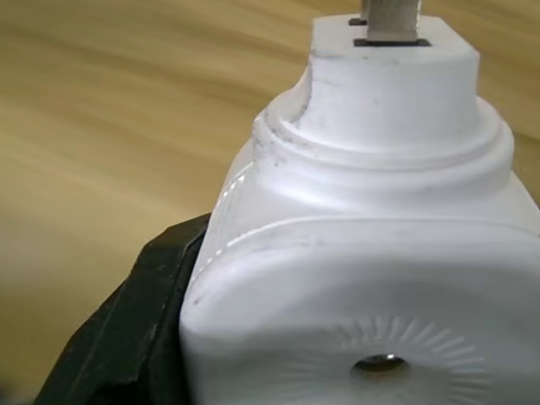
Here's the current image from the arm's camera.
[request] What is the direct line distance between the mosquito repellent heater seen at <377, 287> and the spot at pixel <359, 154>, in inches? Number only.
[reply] 0.6
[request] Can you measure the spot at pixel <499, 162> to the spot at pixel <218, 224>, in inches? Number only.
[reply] 1.6
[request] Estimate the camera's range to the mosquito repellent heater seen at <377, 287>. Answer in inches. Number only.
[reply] 2.4
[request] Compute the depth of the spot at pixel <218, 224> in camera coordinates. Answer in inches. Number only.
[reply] 2.8
